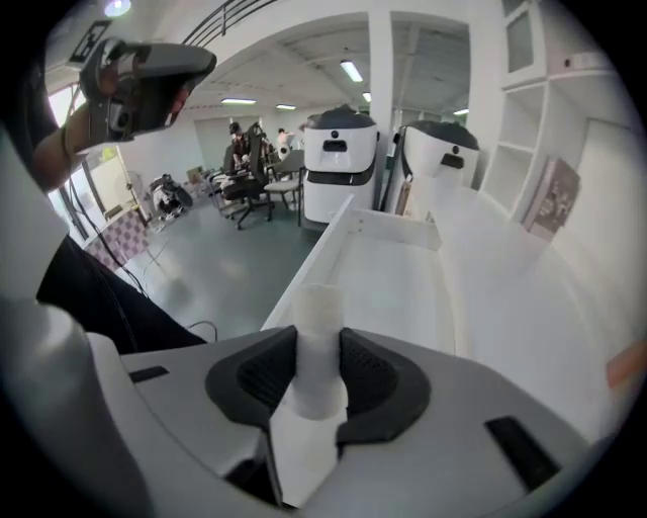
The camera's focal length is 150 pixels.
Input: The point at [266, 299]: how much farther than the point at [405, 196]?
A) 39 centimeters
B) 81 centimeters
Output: A)
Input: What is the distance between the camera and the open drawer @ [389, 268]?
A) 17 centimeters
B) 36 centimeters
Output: B)
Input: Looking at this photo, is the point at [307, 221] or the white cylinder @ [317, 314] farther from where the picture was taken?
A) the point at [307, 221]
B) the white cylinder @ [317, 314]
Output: A)
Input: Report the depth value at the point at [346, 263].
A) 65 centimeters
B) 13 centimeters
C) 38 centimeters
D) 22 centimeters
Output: C)
